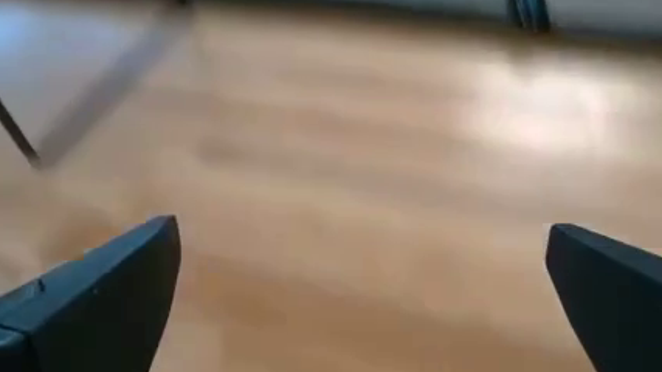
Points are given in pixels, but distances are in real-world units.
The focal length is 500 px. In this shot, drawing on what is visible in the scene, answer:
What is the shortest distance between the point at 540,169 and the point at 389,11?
0.645 feet

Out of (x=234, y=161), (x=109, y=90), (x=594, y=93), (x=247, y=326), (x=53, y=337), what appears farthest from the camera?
(x=109, y=90)

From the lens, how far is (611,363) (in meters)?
0.091

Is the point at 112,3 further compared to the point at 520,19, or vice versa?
the point at 112,3

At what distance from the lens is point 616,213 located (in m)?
0.269

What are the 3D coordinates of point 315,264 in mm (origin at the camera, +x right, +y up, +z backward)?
(-8, -39, -259)

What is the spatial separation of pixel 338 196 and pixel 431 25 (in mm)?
195

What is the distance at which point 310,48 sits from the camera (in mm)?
388

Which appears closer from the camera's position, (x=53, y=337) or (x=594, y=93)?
(x=53, y=337)

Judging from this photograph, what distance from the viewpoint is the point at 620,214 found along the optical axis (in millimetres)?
268

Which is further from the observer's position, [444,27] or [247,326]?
[444,27]

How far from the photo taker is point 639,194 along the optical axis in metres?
0.277

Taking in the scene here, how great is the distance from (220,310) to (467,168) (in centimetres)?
16.0

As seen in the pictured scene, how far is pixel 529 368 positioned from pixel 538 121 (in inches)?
6.43

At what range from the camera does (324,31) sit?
404mm

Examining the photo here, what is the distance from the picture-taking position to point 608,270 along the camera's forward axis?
0.090m

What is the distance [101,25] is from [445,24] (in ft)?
0.973

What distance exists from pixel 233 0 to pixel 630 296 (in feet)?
1.414

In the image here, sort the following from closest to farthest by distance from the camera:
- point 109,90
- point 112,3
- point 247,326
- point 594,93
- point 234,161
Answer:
point 247,326
point 234,161
point 594,93
point 109,90
point 112,3

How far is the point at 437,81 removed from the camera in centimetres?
35.3

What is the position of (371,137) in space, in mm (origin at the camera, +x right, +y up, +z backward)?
(25, 31, -318)

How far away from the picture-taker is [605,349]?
0.303ft

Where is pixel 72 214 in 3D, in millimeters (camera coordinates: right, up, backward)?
(-149, -16, -289)
